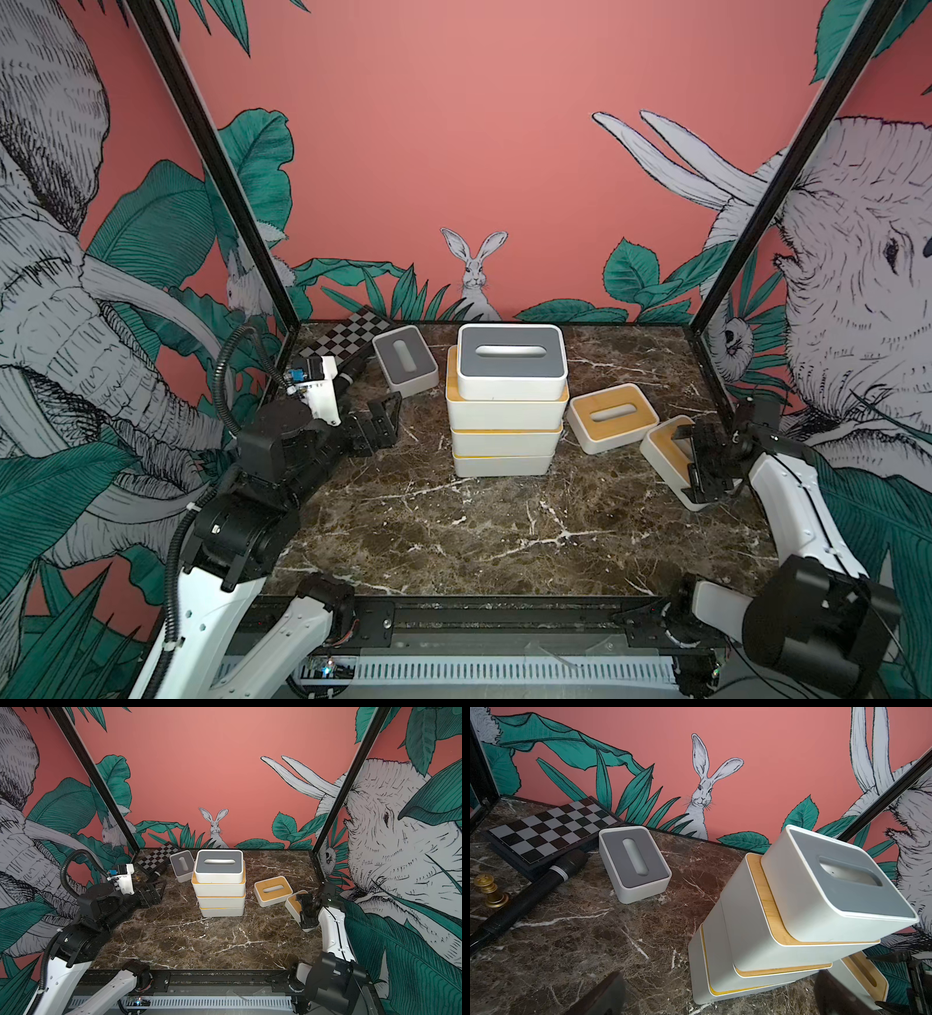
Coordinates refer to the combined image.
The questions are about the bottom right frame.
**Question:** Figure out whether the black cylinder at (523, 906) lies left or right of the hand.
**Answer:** left

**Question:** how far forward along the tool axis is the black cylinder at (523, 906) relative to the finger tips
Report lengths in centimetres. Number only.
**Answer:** 22.2

